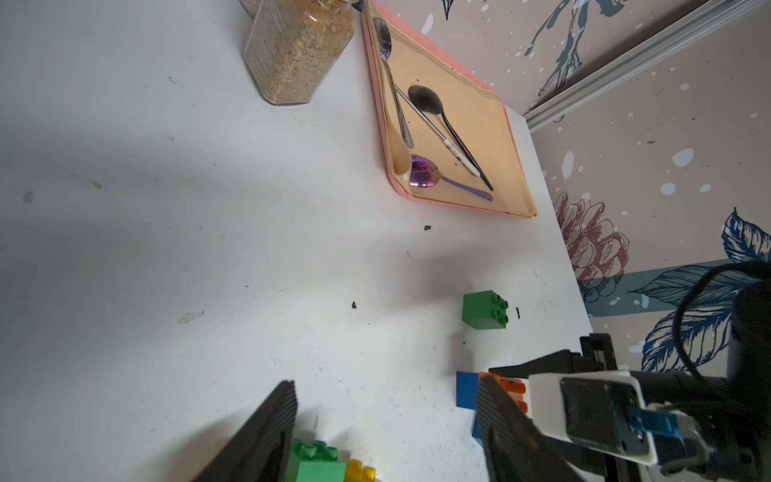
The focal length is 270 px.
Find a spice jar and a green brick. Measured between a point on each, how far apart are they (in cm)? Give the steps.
Spice jar: at (301, 34), depth ≈ 18.2 cm
Green brick: at (486, 307), depth ≈ 31.0 cm
Difference across the image ≈ 26.6 cm
Depth difference = 31.0 − 18.2 = 12.8 cm
Total distance = √(difference across the image² + depth difference²) = √(26.6² + 12.8²) = 29.5 cm
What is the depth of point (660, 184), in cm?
58.4
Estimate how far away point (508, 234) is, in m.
0.468
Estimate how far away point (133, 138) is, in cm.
16.7
